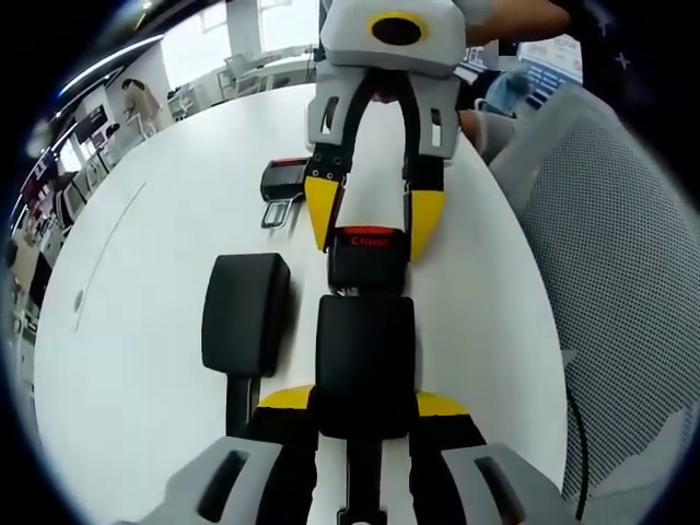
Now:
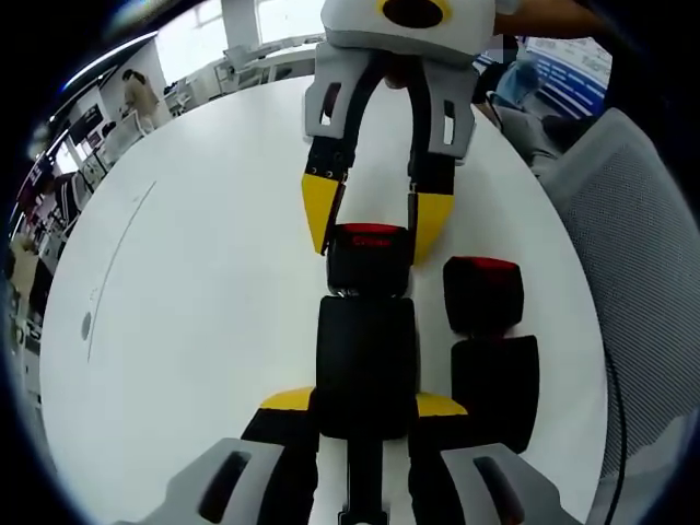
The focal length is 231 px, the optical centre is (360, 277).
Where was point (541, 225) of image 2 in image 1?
[477, 205]
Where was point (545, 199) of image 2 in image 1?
[490, 182]
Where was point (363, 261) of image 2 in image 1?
moved
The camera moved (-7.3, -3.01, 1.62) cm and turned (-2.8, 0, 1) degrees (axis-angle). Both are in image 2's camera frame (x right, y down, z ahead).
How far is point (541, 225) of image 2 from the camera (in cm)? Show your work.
In image 1: (477, 205)
Lens distortion: too large to triangulate
Estimated depth ≈ 18.2 cm
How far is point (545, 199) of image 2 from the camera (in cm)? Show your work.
In image 1: (490, 182)
Lens distortion: too large to triangulate
Estimated depth ≈ 20.1 cm
